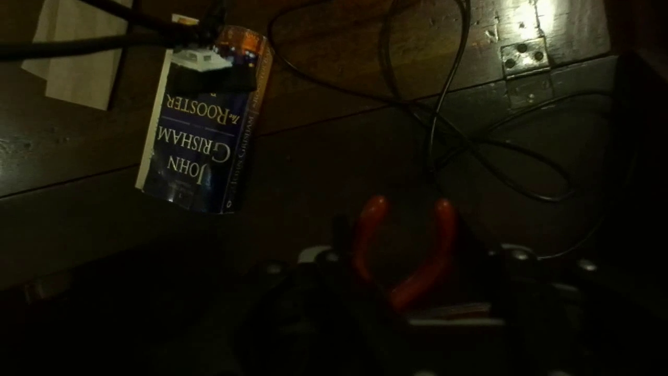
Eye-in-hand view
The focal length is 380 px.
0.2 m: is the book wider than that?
nope
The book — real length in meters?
0.189
